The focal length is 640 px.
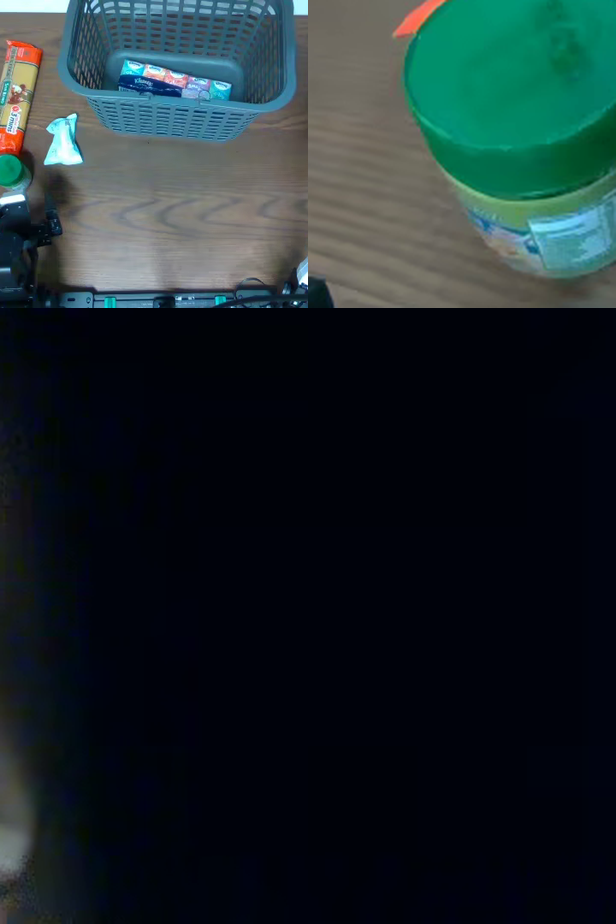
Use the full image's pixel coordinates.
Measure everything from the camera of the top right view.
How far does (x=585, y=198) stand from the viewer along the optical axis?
0.176 m

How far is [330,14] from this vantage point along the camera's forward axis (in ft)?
1.090

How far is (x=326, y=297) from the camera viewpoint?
10.7 cm

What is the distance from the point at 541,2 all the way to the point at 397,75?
12.6 cm

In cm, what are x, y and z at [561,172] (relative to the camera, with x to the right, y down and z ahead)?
(2.5, 0.5, 16.6)

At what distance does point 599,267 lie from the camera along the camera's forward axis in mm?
212

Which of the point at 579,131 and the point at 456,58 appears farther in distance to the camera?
the point at 456,58

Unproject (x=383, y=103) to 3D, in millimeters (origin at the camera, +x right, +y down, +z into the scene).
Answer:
(-31, -22, 290)

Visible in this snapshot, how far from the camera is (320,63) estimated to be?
315 mm

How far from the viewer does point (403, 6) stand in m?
0.323

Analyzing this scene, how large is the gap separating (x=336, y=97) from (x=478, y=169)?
14.6 cm

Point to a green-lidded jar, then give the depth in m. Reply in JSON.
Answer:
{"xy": [531, 119], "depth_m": 0.161}

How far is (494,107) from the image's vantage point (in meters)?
0.166

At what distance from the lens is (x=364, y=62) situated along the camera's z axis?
309 mm

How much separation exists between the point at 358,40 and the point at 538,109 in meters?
0.173

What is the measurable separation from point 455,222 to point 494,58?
0.089m

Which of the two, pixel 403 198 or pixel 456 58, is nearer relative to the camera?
pixel 456 58
